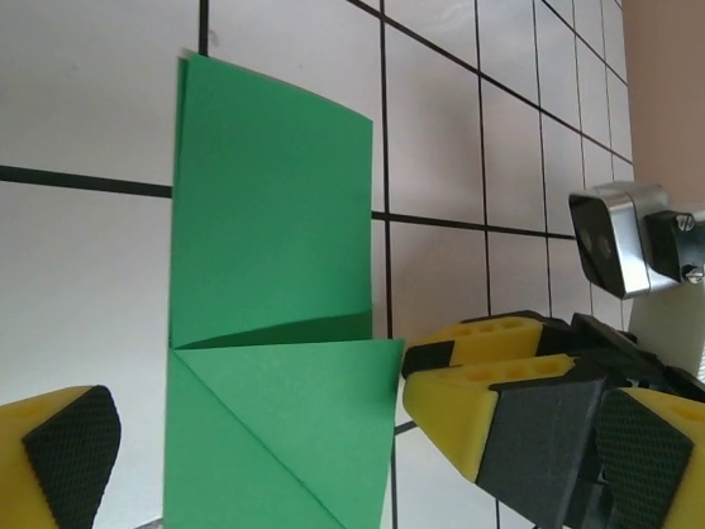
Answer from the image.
Relative to the end effector, the green paper near (272, 161) falls on the left.
For the jaws to point directly at the green paper near (272, 161), the camera frame direction is up.
Looking down the gripper's axis, the fingertips are behind the green paper near (272, 161) by 11.2 centimetres.
